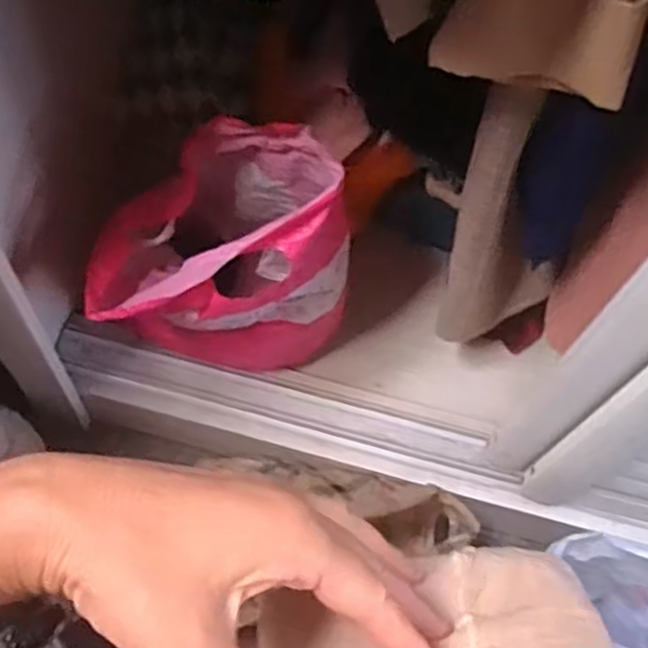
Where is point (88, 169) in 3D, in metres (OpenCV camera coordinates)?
(-0.259, -0.169, 0.801)

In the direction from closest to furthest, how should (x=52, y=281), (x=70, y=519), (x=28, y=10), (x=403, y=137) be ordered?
(x=70, y=519) < (x=28, y=10) < (x=52, y=281) < (x=403, y=137)

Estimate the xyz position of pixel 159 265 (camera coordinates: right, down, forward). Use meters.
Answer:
(-0.167, -0.059, 0.737)

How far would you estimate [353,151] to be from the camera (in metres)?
0.83

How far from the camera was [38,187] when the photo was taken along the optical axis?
0.70 m

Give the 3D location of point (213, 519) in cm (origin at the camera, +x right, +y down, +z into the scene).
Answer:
(-3.9, 6.8, 25.3)

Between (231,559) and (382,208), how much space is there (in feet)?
2.51

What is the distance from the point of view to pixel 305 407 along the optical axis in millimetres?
853

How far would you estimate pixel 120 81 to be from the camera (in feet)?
2.68

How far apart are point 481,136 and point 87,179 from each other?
17.72 inches

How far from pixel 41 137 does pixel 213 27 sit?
242 millimetres

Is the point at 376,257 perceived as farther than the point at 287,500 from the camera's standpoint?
Yes

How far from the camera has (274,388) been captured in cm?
85.0

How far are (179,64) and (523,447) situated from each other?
1.802 ft

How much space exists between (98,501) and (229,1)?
0.69 metres

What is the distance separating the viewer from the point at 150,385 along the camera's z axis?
32.82 inches

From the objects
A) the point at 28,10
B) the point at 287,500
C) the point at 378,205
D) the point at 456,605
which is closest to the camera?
the point at 287,500

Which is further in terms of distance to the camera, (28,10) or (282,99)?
(282,99)

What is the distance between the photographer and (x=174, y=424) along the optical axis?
83.9 cm

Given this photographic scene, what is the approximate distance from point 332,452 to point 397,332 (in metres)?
0.17

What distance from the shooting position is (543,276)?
0.80 m

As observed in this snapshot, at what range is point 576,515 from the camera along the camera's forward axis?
2.635 ft

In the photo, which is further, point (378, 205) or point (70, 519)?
point (378, 205)
